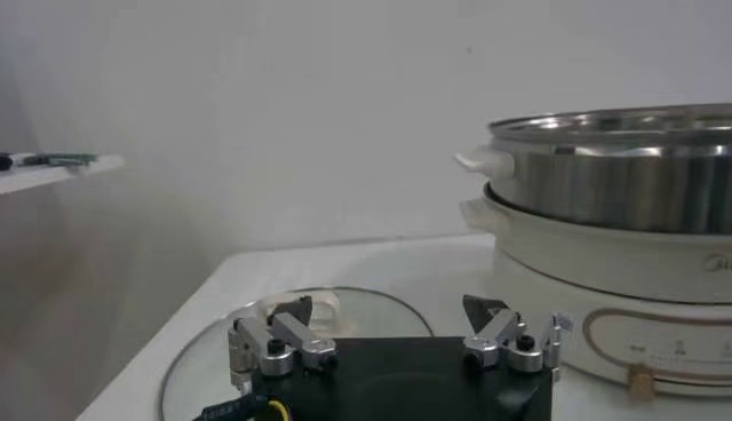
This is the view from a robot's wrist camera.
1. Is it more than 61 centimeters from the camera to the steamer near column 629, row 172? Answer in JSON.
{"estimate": false}
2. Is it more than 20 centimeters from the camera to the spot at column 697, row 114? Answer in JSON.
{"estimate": true}
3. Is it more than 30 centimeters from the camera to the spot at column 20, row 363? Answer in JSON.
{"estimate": true}
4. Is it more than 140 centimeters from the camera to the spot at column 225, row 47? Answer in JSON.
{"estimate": false}
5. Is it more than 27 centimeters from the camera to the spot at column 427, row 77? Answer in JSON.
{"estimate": true}
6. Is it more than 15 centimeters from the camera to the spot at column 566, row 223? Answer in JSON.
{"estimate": true}
